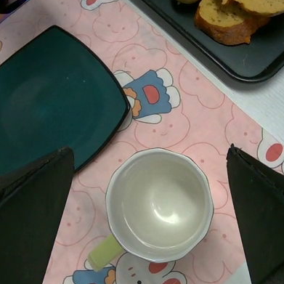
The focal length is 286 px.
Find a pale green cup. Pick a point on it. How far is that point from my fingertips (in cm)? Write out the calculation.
Where the fingertips would meet: at (150, 153), depth: about 14.9 cm
Pale green cup: at (158, 206), depth: about 31.0 cm
Forward = object depth - fingertip depth = 31.0 - 14.9 = 16.1 cm
Right of the fingertips: about 0.2 cm
Down from the fingertips: about 7.5 cm
Straight-line distance = sqrt(forward^2 + right^2 + down^2) = sqrt(16.1^2 + 0.2^2 + 7.5^2) = 17.8 cm
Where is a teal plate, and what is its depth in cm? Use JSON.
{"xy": [38, 107], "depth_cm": 35.9}
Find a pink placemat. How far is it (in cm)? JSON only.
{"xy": [206, 110], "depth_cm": 34.2}
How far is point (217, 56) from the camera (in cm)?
35.7
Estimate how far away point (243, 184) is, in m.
0.123
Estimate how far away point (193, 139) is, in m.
0.335
